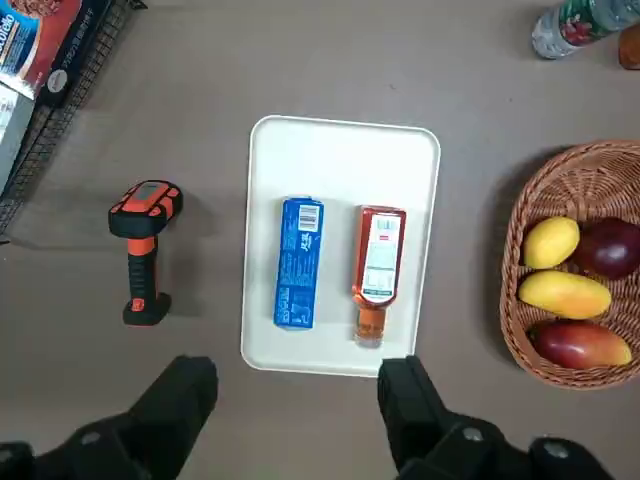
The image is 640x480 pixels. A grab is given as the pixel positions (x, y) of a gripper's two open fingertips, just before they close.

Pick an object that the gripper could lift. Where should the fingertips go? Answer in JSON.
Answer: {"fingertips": [[346, 276], [401, 280]]}

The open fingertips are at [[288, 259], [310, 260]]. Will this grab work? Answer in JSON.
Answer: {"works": false, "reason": "too_narrow"}

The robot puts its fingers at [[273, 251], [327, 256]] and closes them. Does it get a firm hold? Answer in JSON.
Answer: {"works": true}

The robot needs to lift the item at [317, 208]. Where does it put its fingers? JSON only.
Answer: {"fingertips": [[273, 257], [325, 262]]}

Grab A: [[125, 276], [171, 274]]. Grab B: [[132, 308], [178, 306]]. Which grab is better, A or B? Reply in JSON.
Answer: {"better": "A", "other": "off_balance"}

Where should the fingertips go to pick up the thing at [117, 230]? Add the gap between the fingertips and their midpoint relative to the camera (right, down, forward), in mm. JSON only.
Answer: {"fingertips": [[116, 252], [170, 251]], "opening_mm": 72, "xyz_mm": [-238, 11, 510]}

